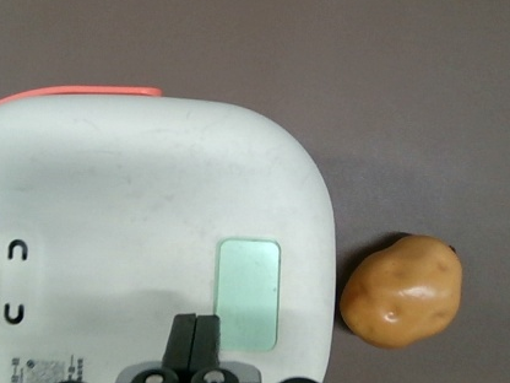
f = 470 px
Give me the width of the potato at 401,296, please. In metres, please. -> 0.063 m.
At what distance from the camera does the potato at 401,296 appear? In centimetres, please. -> 31.7 cm.
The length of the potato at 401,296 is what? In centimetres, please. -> 8.9 cm.
